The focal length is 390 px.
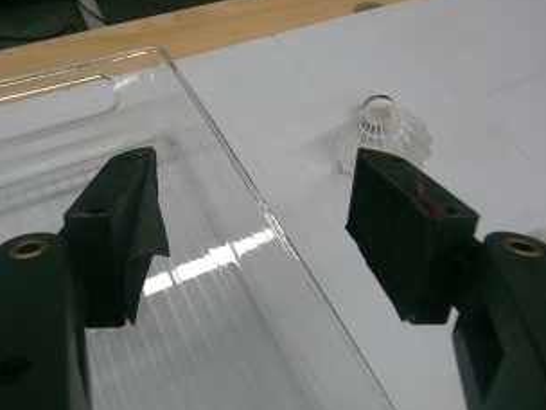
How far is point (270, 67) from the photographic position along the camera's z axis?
0.357 metres

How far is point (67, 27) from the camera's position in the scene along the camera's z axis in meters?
1.320

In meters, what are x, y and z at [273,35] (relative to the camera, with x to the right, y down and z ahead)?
(0.000, -0.167, 0.383)

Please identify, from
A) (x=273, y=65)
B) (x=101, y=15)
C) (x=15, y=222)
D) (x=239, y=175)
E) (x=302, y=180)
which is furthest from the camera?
(x=101, y=15)

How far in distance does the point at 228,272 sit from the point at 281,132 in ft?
0.422

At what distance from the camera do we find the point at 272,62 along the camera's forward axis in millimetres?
361

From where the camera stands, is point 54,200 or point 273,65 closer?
point 54,200

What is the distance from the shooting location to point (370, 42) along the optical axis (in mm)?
399

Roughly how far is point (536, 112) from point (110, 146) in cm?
37.4

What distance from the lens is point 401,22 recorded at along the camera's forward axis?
0.425 metres

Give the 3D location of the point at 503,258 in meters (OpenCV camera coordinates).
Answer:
(0.042, 0.010, 0.075)

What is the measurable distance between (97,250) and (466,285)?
0.074 meters

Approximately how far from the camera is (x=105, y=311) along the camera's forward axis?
0.260 ft

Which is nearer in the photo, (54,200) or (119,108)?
(54,200)

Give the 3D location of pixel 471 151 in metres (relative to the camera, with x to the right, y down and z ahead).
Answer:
(0.162, -0.044, 0.337)

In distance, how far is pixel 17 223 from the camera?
9.44 inches

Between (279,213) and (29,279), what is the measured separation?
21.8 cm

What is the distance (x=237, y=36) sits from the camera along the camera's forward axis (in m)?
0.407

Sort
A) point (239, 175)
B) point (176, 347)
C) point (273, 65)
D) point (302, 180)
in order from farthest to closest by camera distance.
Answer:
1. point (273, 65)
2. point (302, 180)
3. point (176, 347)
4. point (239, 175)

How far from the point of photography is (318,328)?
0.775 ft

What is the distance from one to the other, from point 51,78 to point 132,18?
1385 mm

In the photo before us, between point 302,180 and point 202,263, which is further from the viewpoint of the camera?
point 302,180

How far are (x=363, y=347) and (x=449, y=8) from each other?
0.401 m
